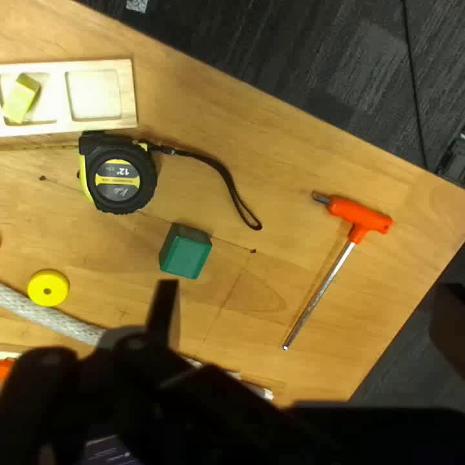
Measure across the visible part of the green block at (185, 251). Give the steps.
True size ~ 4.3 cm
Edges: (163, 243), (206, 260)
Size in the image = sqrt((206 - 163)**2 + (260 - 243)**2) = 46 px
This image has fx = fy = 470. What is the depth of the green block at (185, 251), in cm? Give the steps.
Distance = focal length * true size / size in the image = 470 * 4.3 / 46 = 43.9 cm
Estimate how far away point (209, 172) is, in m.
0.43
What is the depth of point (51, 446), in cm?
8.3
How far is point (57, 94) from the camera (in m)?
0.37
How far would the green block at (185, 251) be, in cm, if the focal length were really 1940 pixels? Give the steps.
Distance = focal length * true size / size in the image = 1940 * 4.3 / 46 = 181.3 cm
